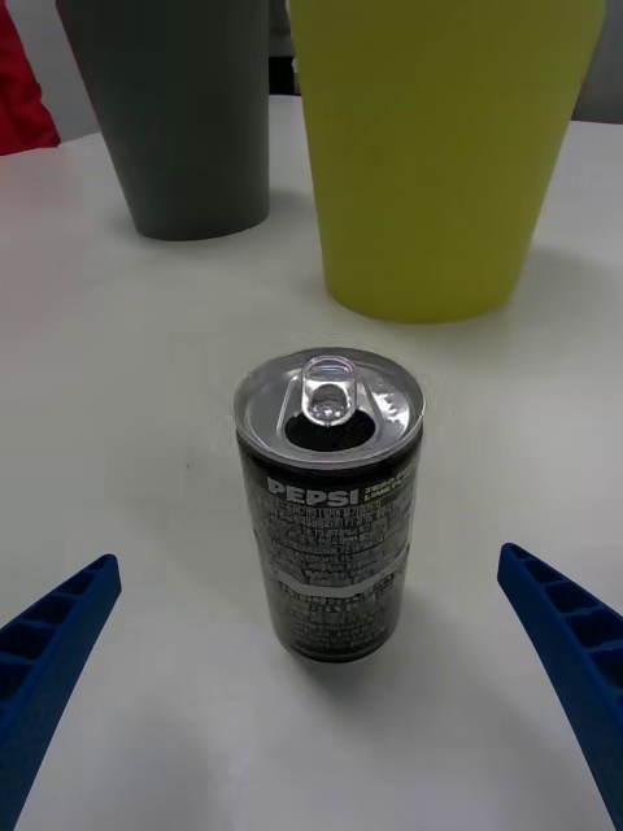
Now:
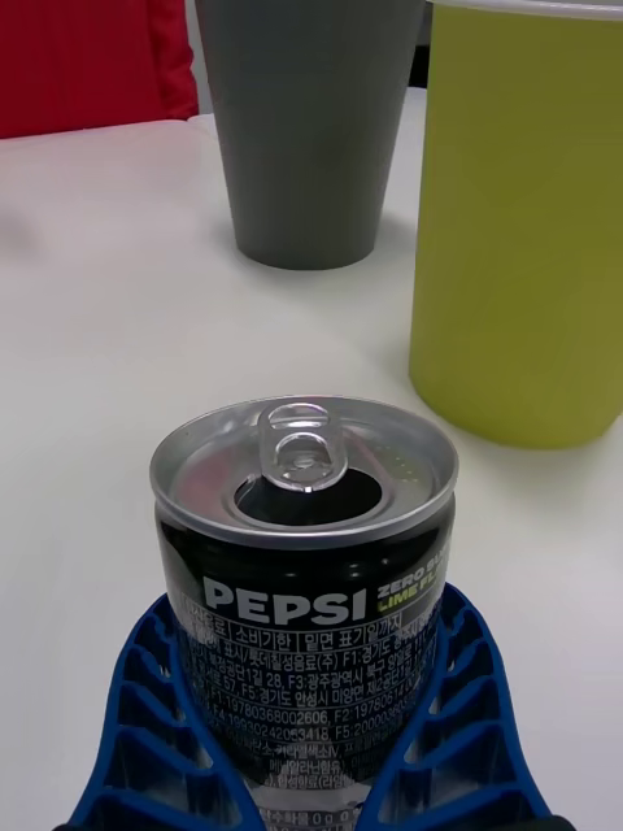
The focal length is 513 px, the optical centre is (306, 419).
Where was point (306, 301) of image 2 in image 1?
[219, 262]
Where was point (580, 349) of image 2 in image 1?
[475, 209]
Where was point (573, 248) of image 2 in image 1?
[447, 109]
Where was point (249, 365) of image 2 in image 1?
[181, 317]
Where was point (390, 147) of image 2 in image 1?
[262, 110]
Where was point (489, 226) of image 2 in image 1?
[373, 110]
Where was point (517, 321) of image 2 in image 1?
[416, 195]
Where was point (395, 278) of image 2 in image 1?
[295, 231]
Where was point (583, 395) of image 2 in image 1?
[487, 256]
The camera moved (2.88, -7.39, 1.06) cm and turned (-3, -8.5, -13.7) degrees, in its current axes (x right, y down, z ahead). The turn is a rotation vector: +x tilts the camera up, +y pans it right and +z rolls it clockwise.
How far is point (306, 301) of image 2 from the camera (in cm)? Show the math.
Same point in image 1: (219, 262)
Lens distortion: small
Without the rotation = (219, 262) rotated by (3, 8.5, 13.7) degrees = (337, 226)
Parallax in y = 226 - 301 = -75 px
Pixels from centre = 226 - 419 = -193 px
Depth = (focal length * move down - pixels from centre * move ahead) / parallax = (513 * (-7.39) - (-193) * 1.06) / (-75) = (-3791.07 - (-204.58)) / (-75) = -3586.49 / (-75) = 47.8 cm
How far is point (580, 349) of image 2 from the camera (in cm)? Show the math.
Same point in image 1: (475, 209)
Lens distortion: small
Without the rotation = (475, 209) rotated by (3, 8.5, 13.7) degrees = (623, 221)
Parallax in y = 221 - 349 = -128 px
Pixels from centre = 221 - 419 = -198 px
Depth = (focal length * move down - pixels from centre * move ahead) / parallax = (513 * (-7.39) - (-198) * 1.06) / (-128) = (-3791.07 - (-209.88)) / (-128) = -3581.19 / (-128) = 28.0 cm
